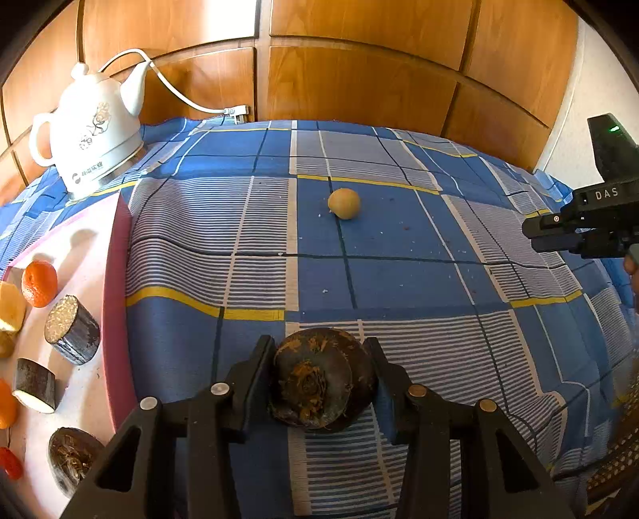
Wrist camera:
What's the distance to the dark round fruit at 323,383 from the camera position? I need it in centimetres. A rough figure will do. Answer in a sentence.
The camera sees the dark round fruit at 323,383 at a depth of 9 cm.
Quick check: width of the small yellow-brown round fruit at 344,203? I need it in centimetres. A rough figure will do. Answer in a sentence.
The real-world width of the small yellow-brown round fruit at 344,203 is close to 3 cm.
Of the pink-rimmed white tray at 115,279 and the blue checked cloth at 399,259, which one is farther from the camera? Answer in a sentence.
Comparing the pink-rimmed white tray at 115,279 and the blue checked cloth at 399,259, the more distant object is the blue checked cloth.
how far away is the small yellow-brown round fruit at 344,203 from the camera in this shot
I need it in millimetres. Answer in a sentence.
From where the picture was taken, the small yellow-brown round fruit at 344,203 is about 186 mm away.
